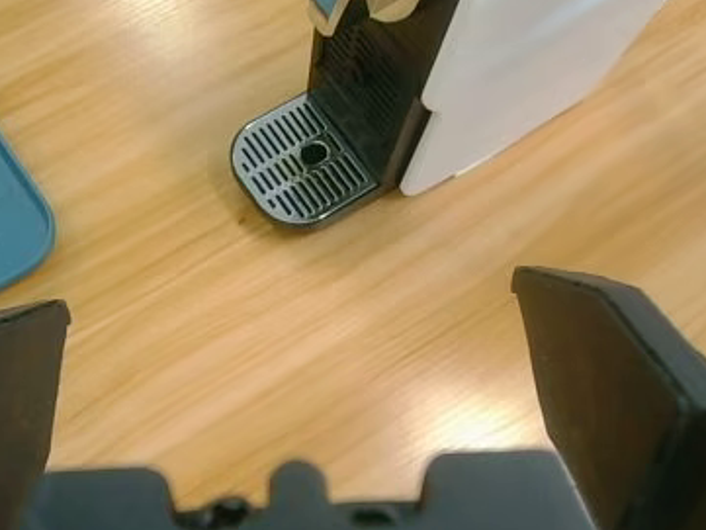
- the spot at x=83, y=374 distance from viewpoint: 0.335 m
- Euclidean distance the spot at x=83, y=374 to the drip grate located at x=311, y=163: 0.199 m
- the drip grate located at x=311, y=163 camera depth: 0.391 m
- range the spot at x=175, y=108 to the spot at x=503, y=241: 0.248 m
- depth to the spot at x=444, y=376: 0.375 m
